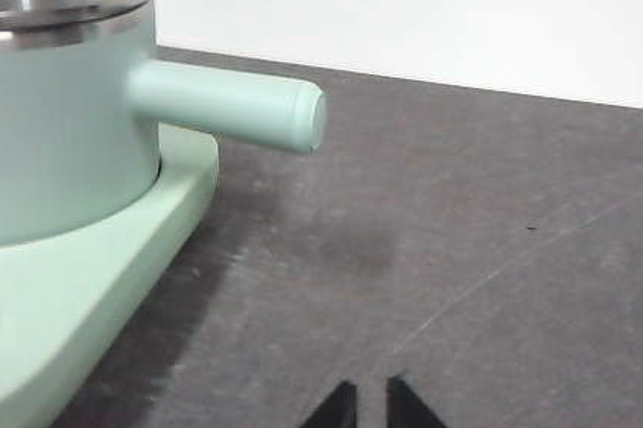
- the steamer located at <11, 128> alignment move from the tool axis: Left 13.8 centimeters; up 1.6 centimeters.
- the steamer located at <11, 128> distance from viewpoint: 26.5 centimeters.
